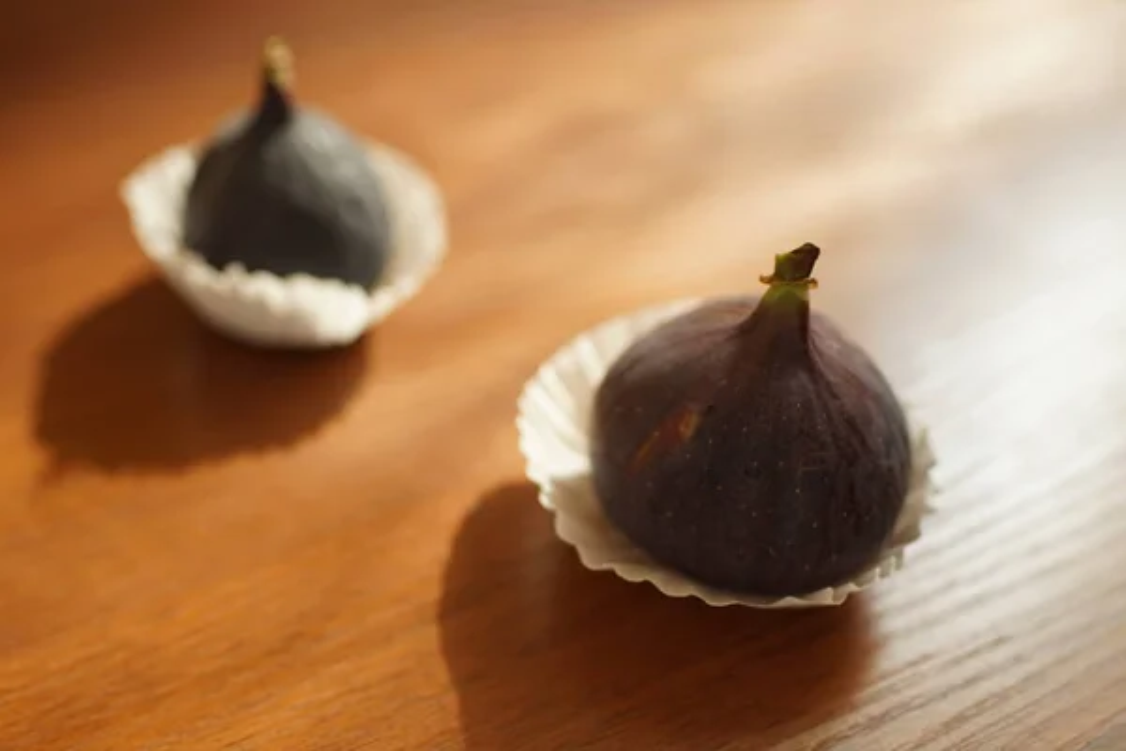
Checking: how far is the white cupcake liner @ (580, 504) from my camera right now? Answer in metres. Roughly is fine.
0.37
Next, the distance between the white cupcake liner @ (580, 504) and the fig @ (753, 444). Answer in metres. Roughly is fine.
0.04
How long do you think the white cupcake liner @ (580, 504) is? Answer in metres. Roughly is fine.
0.07
